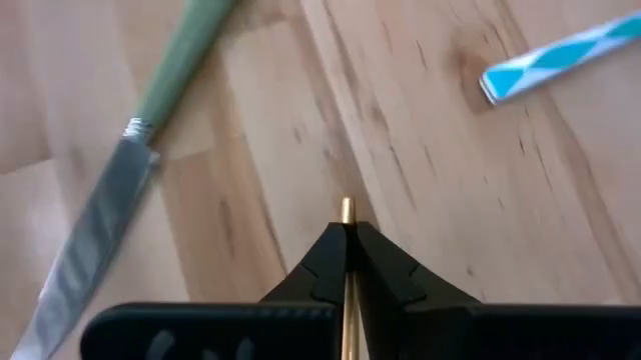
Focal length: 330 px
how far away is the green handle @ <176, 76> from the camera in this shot 141 mm
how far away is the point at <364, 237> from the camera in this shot 91 mm
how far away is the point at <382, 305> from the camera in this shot 70 mm
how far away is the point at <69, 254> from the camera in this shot 137 mm
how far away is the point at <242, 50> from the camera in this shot 146 mm
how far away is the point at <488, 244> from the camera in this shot 134 mm
